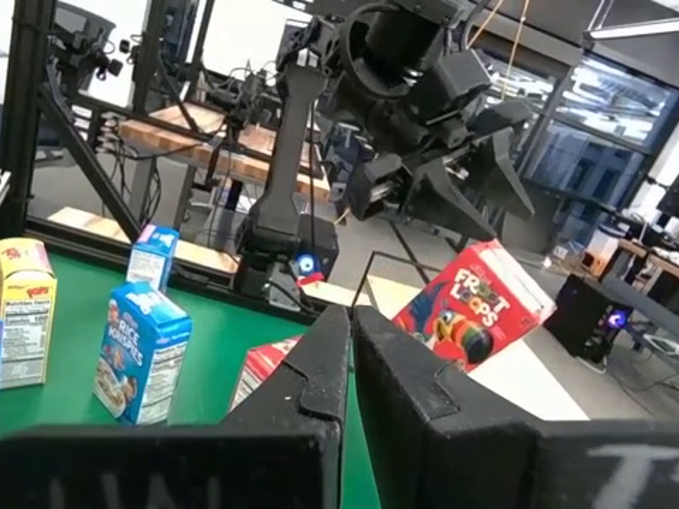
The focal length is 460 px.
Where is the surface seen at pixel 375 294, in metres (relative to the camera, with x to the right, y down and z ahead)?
(0.042, 0.048, 0.555)

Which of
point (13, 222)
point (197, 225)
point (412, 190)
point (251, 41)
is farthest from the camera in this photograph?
point (251, 41)

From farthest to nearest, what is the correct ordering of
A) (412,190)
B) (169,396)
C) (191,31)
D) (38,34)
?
(191,31), (38,34), (169,396), (412,190)

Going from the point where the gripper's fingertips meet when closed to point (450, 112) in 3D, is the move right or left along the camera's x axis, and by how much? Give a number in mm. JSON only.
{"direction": "right", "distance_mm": 83}

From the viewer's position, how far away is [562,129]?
15.908 feet

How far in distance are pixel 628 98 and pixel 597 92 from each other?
1.059ft

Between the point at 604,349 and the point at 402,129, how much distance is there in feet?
11.498

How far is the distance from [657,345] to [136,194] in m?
3.600

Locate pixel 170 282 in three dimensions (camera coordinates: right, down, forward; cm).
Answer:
(-25.5, 4.2, 68.1)

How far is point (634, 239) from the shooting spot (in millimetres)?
3579

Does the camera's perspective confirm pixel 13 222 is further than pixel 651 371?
No

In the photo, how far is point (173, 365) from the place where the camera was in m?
0.415

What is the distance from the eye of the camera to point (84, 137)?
624 mm

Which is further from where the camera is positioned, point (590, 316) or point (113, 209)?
point (590, 316)

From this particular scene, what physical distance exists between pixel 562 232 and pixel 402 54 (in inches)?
201.61

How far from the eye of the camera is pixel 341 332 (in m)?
0.089

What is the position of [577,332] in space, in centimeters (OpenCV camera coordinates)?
(167.0, 55.2, 331.2)

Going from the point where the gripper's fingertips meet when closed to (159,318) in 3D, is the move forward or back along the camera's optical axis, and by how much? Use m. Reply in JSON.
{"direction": "forward", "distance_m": 0.282}

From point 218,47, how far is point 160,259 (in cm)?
344.5

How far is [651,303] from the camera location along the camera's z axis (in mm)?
3227

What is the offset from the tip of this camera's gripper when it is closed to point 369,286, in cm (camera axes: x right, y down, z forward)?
(3.2, 2.2, 46.6)

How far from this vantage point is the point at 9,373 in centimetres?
40.7

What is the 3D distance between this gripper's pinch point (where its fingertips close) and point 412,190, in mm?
268

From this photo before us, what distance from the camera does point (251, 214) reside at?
68.9 cm

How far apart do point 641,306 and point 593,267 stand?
1.917 feet

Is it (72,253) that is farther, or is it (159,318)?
(72,253)

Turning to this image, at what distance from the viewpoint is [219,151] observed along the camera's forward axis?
1664mm
